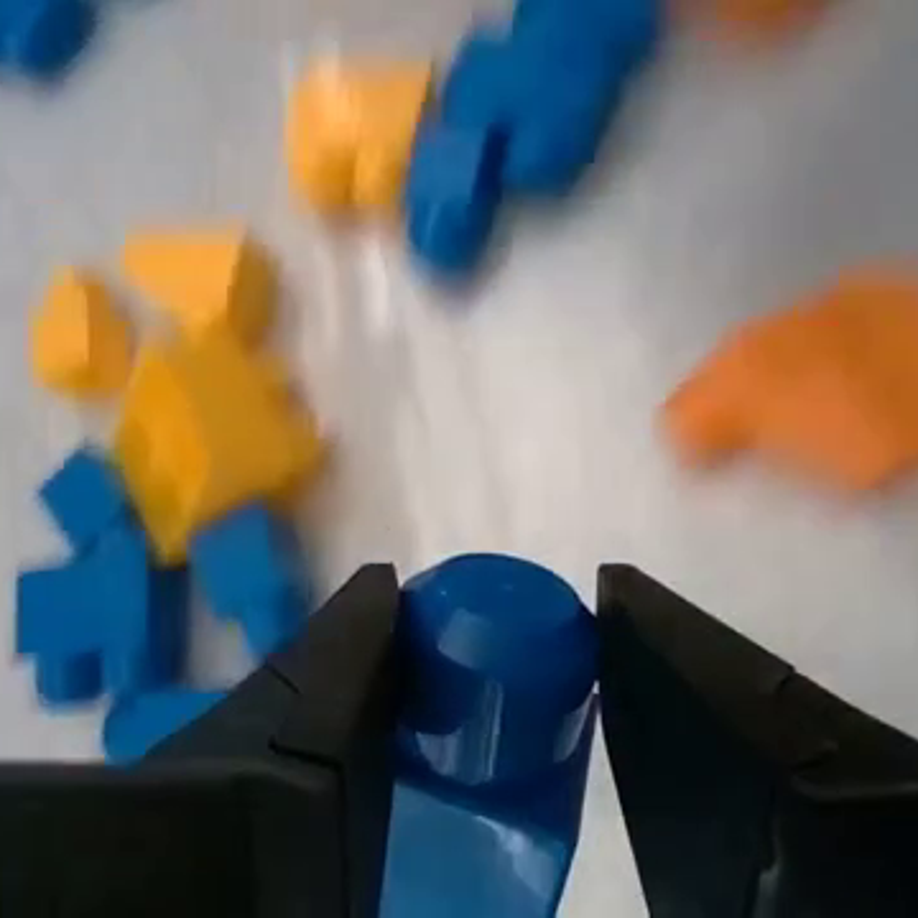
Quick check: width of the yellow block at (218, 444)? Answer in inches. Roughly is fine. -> Close to 3 in.
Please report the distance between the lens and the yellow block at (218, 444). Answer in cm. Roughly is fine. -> Close to 30 cm.
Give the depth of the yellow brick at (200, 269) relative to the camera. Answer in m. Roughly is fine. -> The depth is 0.35 m.
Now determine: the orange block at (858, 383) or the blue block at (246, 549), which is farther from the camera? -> The farther one is the blue block.
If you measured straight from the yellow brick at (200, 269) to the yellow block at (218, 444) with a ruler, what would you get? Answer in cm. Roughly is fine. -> Close to 9 cm.
